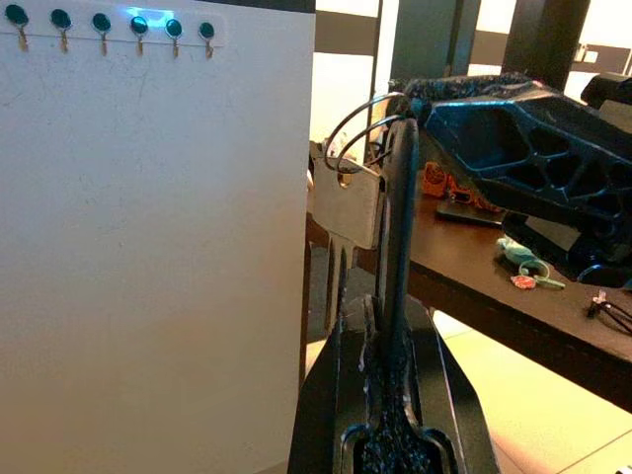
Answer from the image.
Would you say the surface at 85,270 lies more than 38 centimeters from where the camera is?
Yes
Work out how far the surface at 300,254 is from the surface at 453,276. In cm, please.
27.9 centimeters
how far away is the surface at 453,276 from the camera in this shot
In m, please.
0.626 meters
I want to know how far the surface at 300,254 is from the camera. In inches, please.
29.8 inches
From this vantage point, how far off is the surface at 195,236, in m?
0.648 meters
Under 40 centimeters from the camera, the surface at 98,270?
No
